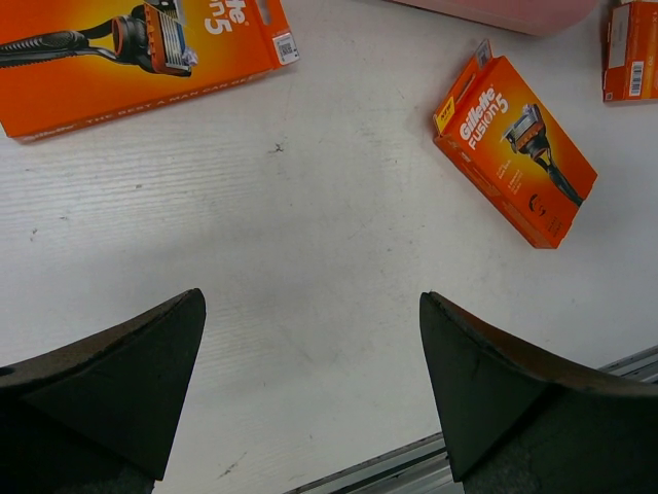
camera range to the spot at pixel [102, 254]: 279 mm.
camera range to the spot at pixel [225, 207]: 309 mm.
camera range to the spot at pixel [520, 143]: 385 mm.
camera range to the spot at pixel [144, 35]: 259 mm.
